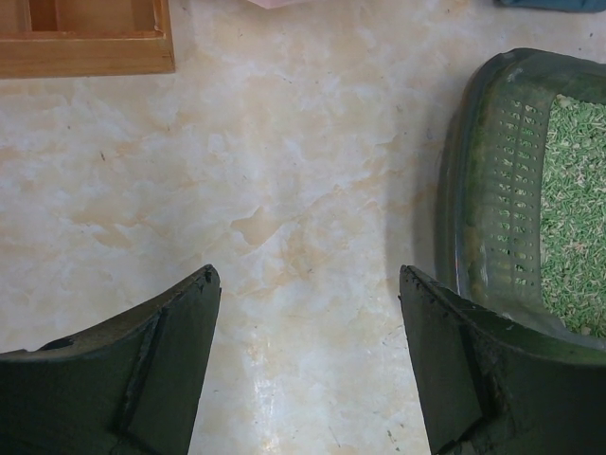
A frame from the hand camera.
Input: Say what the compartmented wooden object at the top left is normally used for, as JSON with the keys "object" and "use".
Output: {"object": "wooden tray", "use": "holding and sorting small items"}
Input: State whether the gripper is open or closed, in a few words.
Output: The gripper is open.
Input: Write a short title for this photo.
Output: Gripper above a marbled surface
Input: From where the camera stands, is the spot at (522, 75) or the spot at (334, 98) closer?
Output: the spot at (522, 75)
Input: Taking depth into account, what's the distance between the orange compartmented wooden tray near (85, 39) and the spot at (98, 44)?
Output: 8 mm
